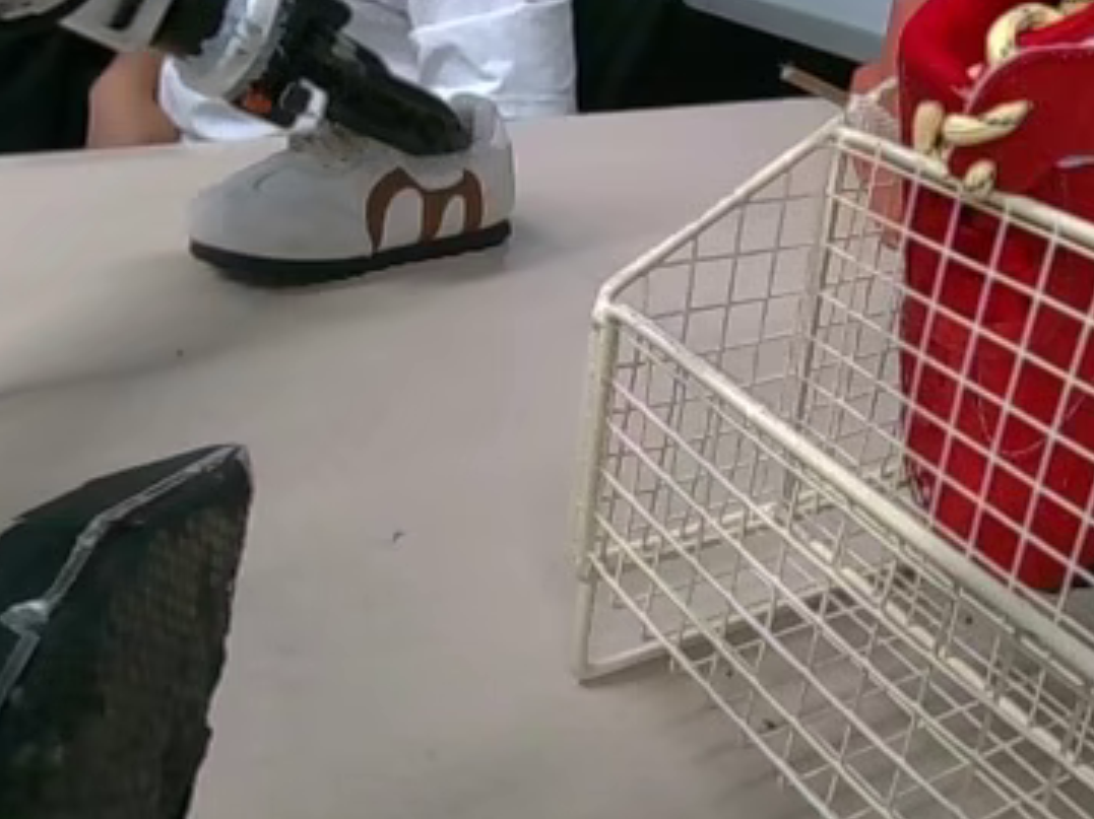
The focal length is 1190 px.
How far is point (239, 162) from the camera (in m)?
0.651
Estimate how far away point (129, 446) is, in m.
0.383
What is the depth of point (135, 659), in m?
0.077
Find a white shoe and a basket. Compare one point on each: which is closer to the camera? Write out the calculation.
White shoe: at (339, 205), depth ≈ 50.2 cm
Basket: at (1019, 793), depth ≈ 27.0 cm
Compare the depths: 27.0 < 50.2
Closer to the camera: basket
